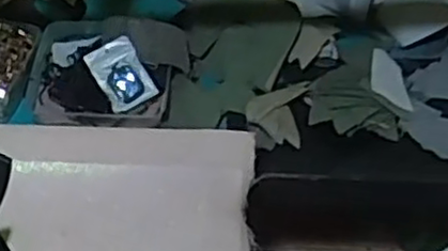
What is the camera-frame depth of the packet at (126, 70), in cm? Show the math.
Opposite edges: (103, 44), (139, 106)
Physical size parallel to the image plane ≈ 10.2 cm
Size in the image = √((139 − 103)² + (106 − 44)²) = 72 px
Focal length ≈ 730 px
Depth = focal length × physical size ÷ size in the image = 730 × 10.2 ÷ 72 = 103.4 cm
